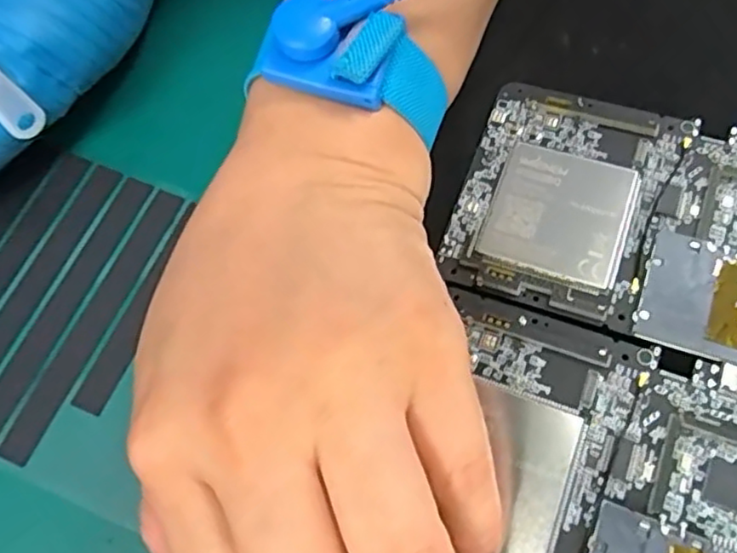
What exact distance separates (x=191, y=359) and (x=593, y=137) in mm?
133

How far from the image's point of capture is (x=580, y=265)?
18.1 centimetres

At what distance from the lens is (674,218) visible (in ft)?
0.586

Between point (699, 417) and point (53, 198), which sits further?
point (53, 198)

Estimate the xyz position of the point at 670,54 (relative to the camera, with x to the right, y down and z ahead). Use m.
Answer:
(0.103, -0.075, 0.199)

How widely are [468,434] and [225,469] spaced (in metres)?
0.050

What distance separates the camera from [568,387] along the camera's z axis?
17.5 centimetres

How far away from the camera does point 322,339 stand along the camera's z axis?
0.140 meters

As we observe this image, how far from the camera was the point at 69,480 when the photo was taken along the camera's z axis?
0.214 meters

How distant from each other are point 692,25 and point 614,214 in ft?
0.271

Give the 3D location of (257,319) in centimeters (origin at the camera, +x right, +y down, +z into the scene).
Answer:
(-2.2, 0.9, 14.4)

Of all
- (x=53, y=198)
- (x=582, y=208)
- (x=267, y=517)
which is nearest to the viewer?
(x=267, y=517)

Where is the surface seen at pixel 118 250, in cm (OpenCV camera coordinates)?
(-8.1, -1.0, 23.1)

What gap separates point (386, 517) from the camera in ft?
0.431

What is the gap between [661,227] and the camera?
179mm

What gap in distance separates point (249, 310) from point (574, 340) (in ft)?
0.292

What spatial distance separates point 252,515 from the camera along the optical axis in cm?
13.5

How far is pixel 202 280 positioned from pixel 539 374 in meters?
0.091

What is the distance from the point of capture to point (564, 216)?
7.36 inches

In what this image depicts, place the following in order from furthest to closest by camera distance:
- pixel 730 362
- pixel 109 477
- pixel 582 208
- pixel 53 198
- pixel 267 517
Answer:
pixel 53 198 → pixel 109 477 → pixel 582 208 → pixel 730 362 → pixel 267 517

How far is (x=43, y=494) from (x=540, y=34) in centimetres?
21.2

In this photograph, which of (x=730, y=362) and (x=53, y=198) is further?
(x=53, y=198)

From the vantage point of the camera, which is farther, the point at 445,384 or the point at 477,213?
the point at 477,213
